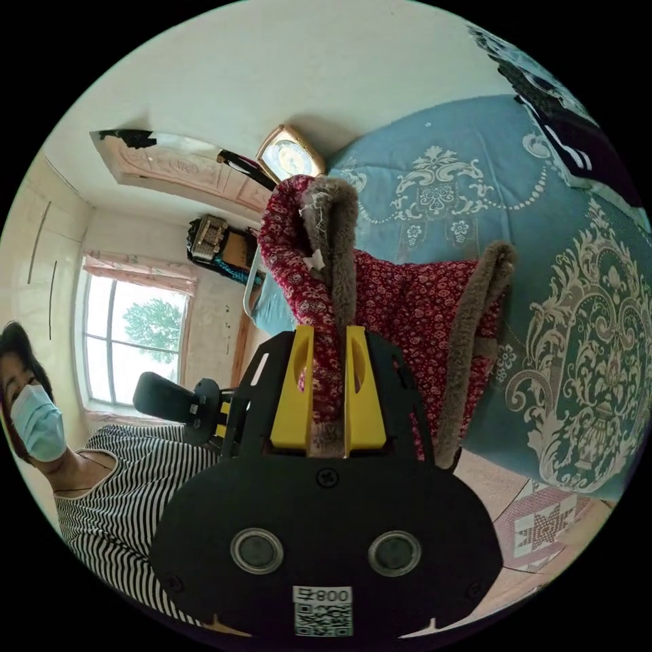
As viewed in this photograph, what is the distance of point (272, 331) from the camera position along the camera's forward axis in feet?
3.309

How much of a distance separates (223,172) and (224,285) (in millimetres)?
2167

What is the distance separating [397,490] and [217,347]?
394.6 centimetres

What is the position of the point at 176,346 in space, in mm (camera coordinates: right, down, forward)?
(-2898, 273, 2966)

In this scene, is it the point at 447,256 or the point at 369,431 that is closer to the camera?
the point at 369,431

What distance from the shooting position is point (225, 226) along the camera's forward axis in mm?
2156

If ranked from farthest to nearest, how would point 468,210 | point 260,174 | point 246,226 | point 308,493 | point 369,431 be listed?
point 246,226, point 260,174, point 468,210, point 369,431, point 308,493

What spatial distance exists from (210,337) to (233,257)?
163.7 centimetres

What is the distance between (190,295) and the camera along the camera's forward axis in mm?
2760

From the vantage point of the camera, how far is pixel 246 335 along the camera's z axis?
3.585 meters

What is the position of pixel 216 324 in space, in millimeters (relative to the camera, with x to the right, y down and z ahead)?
(-2093, -140, 3226)

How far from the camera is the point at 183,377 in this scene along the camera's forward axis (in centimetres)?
302.7

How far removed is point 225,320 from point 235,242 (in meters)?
1.520

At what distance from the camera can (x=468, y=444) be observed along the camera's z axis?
268 mm

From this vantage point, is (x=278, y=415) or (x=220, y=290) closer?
(x=278, y=415)

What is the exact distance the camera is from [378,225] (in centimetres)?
54.5

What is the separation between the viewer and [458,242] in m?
0.343

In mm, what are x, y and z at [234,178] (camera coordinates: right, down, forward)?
(-907, -1485, 1373)

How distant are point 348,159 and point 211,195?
1948 millimetres

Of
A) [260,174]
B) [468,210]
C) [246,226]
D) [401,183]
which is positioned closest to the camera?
[468,210]

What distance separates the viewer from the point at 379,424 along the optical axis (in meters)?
0.066

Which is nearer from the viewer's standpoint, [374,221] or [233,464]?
[233,464]

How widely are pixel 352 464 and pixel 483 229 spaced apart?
1.613ft
